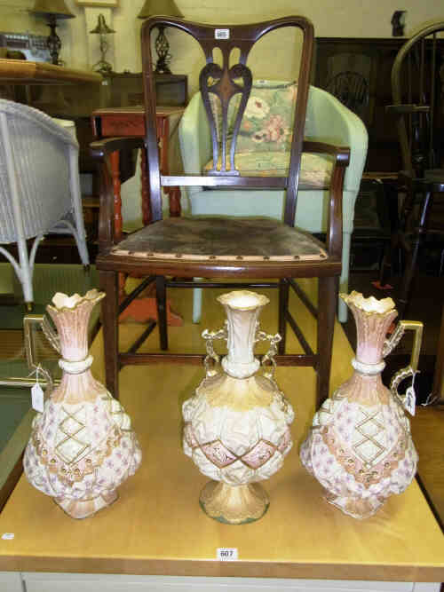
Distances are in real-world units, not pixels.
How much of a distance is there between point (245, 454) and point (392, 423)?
0.24 meters

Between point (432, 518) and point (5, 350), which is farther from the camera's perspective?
point (5, 350)

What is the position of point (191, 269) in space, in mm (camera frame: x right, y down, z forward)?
(-56, -48, 938)

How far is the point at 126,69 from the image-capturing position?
151 inches

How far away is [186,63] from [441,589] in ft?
12.5

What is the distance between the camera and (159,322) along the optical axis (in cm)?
144

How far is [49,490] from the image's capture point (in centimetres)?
81

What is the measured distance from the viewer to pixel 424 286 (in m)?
2.35

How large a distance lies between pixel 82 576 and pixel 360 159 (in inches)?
52.3

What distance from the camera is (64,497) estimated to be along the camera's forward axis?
2.72 feet

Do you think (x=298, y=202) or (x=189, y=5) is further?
(x=189, y=5)

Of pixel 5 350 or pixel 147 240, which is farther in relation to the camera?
pixel 5 350

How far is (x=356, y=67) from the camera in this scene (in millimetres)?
3734

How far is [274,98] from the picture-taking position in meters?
1.91

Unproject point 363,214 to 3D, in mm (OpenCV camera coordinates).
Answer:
(729, -421, 2664)

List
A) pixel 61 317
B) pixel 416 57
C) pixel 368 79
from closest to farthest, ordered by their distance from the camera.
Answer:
pixel 61 317 < pixel 416 57 < pixel 368 79

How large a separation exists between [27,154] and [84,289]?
22.2 inches

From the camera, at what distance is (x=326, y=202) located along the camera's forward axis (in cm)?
171

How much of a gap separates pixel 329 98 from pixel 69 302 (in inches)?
55.9

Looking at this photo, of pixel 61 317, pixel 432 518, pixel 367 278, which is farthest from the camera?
pixel 367 278

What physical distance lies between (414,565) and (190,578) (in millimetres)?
351

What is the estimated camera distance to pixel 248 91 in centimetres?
124

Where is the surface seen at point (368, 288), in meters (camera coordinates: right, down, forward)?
(0.66, -0.04, 2.33)
